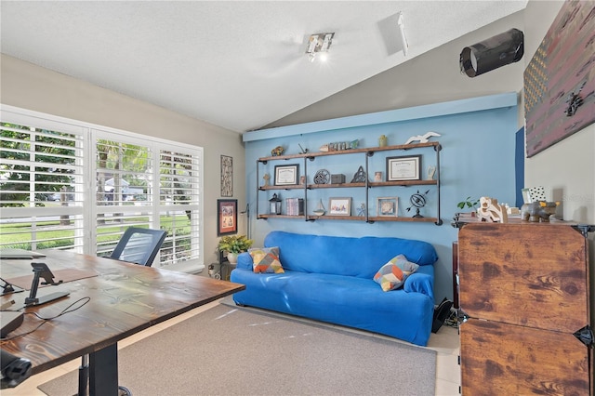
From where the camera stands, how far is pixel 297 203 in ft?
14.0

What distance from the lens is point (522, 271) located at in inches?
52.3

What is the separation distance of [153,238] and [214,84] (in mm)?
1936

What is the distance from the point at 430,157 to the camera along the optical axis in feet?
11.6

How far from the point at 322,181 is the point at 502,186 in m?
2.09

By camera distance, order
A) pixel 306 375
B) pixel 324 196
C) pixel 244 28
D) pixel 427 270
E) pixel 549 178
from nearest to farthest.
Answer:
pixel 549 178 < pixel 306 375 < pixel 244 28 < pixel 427 270 < pixel 324 196

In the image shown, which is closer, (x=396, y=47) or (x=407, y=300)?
(x=407, y=300)

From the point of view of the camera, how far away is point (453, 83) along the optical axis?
3477 millimetres

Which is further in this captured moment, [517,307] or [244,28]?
[244,28]

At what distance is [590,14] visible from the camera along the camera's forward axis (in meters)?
1.19

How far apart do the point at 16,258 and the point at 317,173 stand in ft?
10.4

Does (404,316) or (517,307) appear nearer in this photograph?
(517,307)

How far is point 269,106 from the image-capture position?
412cm

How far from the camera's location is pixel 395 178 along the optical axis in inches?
143

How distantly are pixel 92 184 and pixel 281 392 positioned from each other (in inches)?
99.4

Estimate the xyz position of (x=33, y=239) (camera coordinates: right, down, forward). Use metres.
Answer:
(-2.20, 0.35, 2.47)

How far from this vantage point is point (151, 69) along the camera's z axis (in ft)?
9.28

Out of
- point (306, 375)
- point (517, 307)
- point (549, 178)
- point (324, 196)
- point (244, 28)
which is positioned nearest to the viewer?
point (517, 307)

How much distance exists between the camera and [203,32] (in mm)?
2508

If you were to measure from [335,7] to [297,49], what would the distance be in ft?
1.92

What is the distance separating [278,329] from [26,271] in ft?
6.71

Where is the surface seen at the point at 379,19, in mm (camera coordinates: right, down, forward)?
(780, -1687, 2795)

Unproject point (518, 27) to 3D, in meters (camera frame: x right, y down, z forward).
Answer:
(2.40, -1.85, 3.21)
